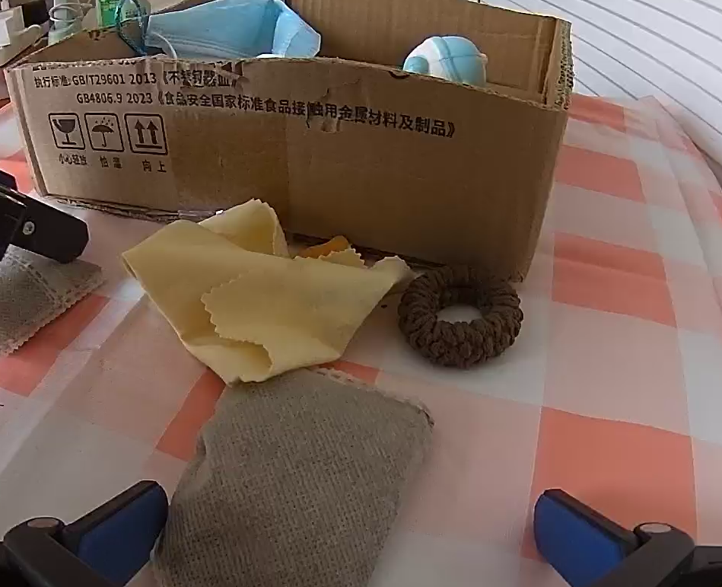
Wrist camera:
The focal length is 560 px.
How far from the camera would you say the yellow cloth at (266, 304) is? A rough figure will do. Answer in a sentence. I'd estimate 0.19 m.
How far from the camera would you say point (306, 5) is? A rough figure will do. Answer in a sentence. I'd estimate 0.41 m.
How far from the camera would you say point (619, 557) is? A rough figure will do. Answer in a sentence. I'd estimate 0.09 m.
